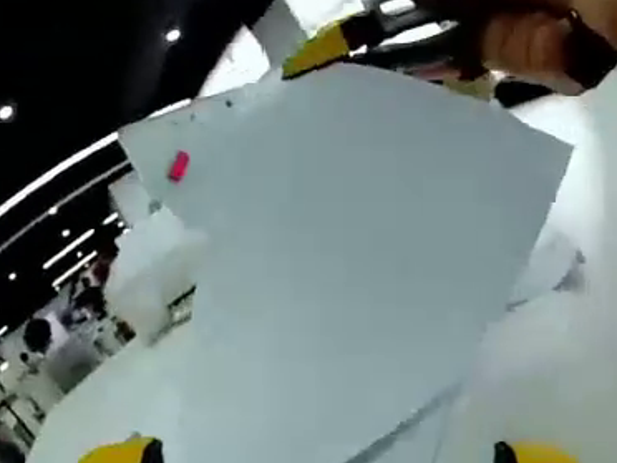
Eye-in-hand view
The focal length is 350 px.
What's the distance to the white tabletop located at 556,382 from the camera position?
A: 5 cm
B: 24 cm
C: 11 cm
C
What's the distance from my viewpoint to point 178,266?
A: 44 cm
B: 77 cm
B
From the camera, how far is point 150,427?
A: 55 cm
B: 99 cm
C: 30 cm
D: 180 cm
C
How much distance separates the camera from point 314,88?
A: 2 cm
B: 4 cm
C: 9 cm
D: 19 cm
D
